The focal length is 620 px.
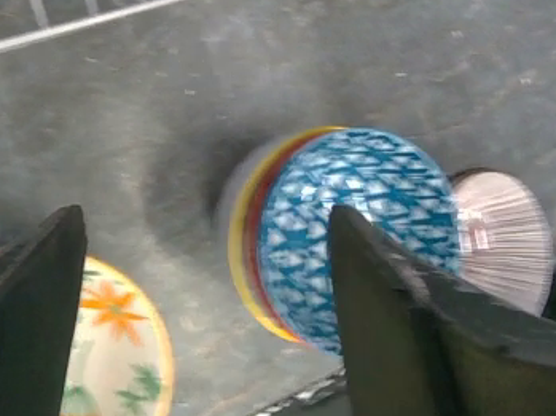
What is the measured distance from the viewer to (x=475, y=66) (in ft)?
1.572

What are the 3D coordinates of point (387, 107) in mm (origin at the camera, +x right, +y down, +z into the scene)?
(77, -72, 446)

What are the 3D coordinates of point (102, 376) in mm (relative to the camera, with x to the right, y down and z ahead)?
(-88, 84, 314)

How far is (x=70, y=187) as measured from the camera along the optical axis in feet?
1.147

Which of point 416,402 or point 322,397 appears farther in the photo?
point 322,397

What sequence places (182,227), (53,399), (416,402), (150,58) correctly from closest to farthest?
1. (416,402)
2. (53,399)
3. (150,58)
4. (182,227)

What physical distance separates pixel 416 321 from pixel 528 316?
15 mm

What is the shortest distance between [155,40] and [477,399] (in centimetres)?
32.2

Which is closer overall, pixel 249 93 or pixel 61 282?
pixel 61 282

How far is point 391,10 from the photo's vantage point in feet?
1.428

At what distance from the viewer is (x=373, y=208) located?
34.6 centimetres

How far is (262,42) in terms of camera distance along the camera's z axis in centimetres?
39.2

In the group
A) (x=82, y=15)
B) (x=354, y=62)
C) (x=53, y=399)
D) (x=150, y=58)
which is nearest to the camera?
(x=53, y=399)

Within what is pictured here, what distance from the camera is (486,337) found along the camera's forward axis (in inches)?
3.07

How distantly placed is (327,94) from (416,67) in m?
0.078

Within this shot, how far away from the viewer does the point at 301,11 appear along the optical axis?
402 millimetres

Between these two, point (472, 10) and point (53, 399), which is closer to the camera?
point (53, 399)

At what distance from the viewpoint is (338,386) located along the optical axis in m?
0.462

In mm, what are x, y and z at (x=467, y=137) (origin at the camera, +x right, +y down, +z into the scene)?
(143, -54, 485)

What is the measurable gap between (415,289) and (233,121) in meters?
0.305

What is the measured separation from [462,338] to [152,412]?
24.2cm

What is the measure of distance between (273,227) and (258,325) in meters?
0.132

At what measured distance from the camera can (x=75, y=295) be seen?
0.479 ft
